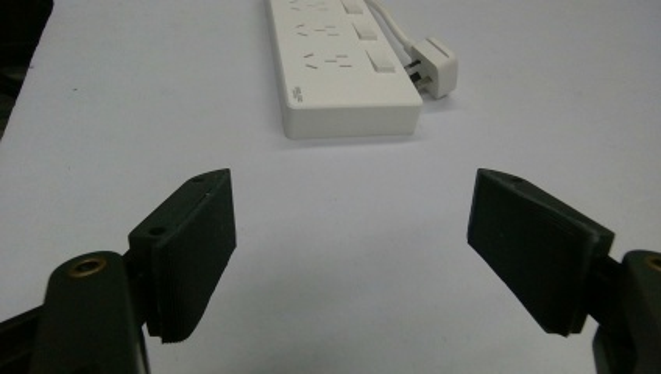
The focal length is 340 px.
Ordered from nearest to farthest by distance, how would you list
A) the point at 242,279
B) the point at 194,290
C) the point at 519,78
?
the point at 194,290
the point at 242,279
the point at 519,78

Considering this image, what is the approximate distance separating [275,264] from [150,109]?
0.448 feet

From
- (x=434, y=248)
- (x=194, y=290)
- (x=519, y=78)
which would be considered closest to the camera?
(x=194, y=290)

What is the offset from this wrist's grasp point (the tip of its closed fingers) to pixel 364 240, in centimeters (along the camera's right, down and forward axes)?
(0.7, 2.1, 5.8)

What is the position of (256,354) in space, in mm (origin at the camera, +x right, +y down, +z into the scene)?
(-28, 66, 132)

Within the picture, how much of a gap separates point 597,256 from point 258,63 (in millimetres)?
250

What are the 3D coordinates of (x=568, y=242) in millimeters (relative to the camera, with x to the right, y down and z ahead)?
(52, 12, 73)

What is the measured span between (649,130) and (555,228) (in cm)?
27.8

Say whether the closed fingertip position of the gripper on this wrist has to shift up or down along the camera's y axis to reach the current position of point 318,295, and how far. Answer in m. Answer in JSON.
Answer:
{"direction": "down", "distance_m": 0.042}

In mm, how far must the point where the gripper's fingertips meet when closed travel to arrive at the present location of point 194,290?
57

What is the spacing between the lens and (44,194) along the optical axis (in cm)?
16.7

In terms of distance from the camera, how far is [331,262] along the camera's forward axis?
0.161 m

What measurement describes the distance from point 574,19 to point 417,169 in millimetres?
362

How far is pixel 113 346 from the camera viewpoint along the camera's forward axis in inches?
1.95

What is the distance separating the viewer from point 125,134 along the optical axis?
0.199m

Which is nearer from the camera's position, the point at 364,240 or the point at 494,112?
the point at 364,240

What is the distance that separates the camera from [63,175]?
0.176 metres

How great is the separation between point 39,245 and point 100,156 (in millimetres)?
56

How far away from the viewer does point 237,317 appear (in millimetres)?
140

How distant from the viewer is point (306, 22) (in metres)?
0.266

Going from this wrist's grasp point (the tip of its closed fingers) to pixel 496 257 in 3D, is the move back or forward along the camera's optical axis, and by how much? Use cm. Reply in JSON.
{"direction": "back", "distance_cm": 2.0}

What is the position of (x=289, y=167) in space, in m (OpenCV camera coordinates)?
(-0.023, -0.011, 0.196)

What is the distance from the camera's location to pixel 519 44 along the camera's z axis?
33.9 cm

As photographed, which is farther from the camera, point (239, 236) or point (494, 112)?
point (494, 112)

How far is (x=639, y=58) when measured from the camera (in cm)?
34.7

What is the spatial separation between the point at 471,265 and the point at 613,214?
0.352ft
